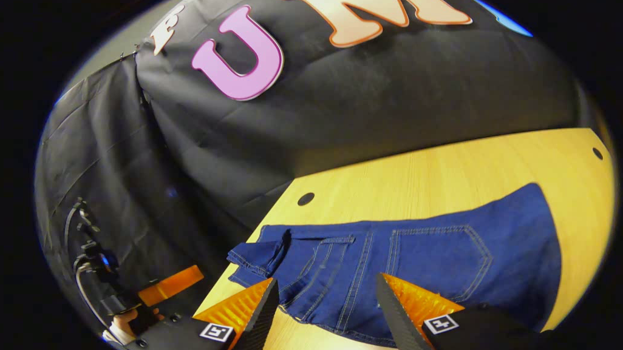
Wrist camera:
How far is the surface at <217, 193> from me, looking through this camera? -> ~87.3 cm.
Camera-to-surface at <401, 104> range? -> ~40.5 cm.
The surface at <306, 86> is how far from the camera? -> ~46.7 cm.
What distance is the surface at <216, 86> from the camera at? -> ~54.9 cm.
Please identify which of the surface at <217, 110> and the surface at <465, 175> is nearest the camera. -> The surface at <465, 175>.
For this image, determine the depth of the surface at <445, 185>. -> ~31.7 cm.
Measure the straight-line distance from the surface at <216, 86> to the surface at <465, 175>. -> ~76.4 cm.
